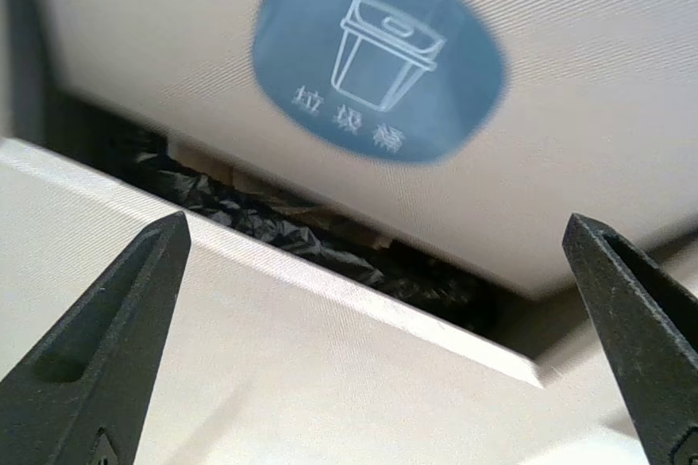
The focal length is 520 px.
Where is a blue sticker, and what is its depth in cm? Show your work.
Position in the image: (378, 59)
Endpoints: (262, 1), (488, 114)
Span in the image = sqrt((488 - 262)^2 + (114 - 1)^2) = 253 px
Actual span: about 9.0 cm
Distance from the camera = focal length * actual span / span in the image = 520 * 9.0 / 253 = 18.5 cm
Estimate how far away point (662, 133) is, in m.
0.185
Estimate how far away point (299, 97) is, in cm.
19.9
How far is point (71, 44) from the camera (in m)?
0.196
